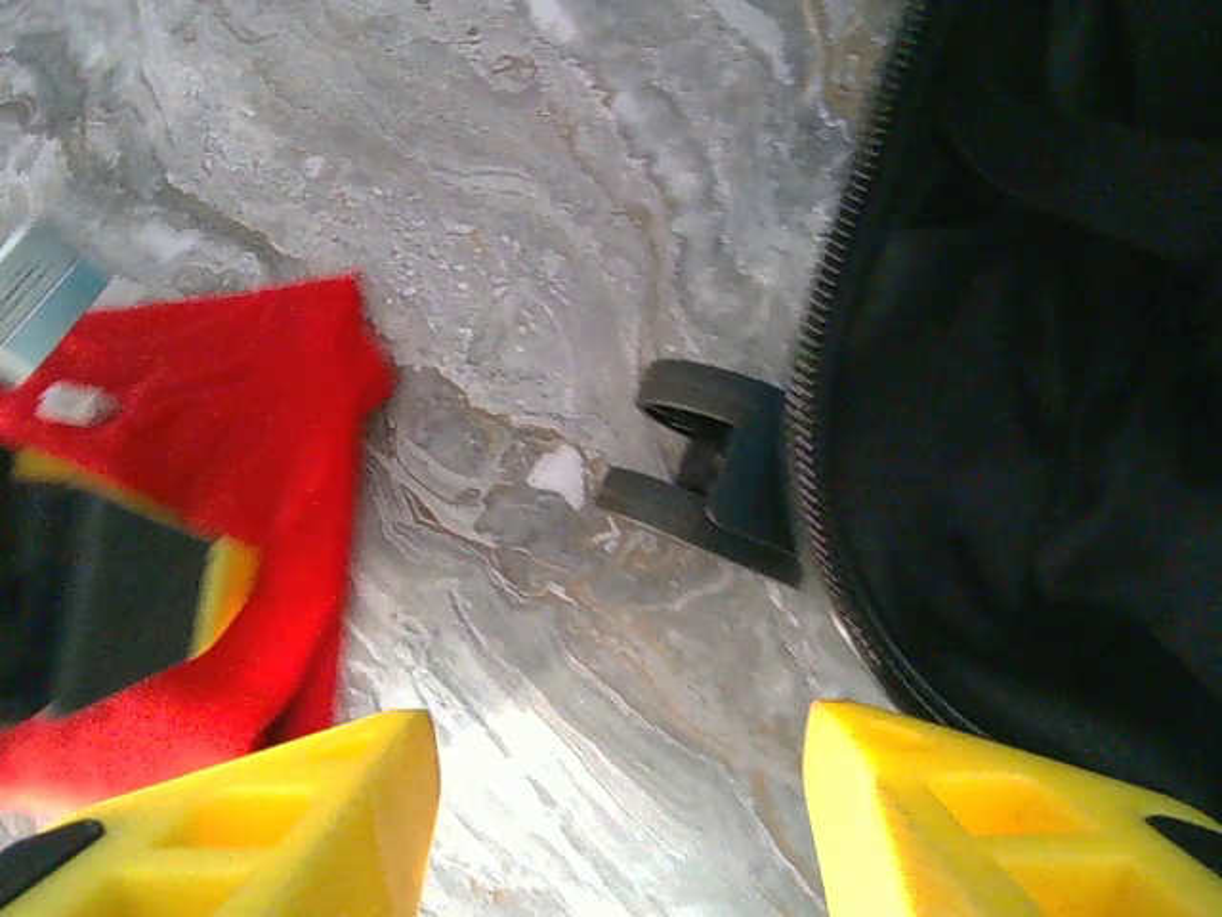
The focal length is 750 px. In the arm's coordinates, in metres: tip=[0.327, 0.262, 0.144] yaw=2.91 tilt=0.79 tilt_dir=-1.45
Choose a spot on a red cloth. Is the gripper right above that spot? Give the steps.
Red cloth: pixel (249, 392)
Where the gripper would land: (771, 703)
Error right in the image ≈ -0.186 m
Error up in the image ≈ 0.115 m
Image right, in the arm's axes = (cos(yaw), sin(yaw)) = (cos(2.91), sin(2.91)) = (-0.973, 0.230)
Image up, in the arm's axes = (-sin(yaw), cos(yaw)) = (-0.230, -0.973)
Move = error right × image right + error up × image up = -0.186 × (-0.973, 0.230) + 0.115 × (-0.230, -0.973) = (0.155, -0.155) m
New position = tip + move = (0.327, 0.262) + (0.155, -0.155) = (0.482, 0.107) m
Length of the move = √(0.155² + (-0.155)²) = 0.219 m
Lined up (within 0.02 m)? 0.219 ≥ 0.02, so no
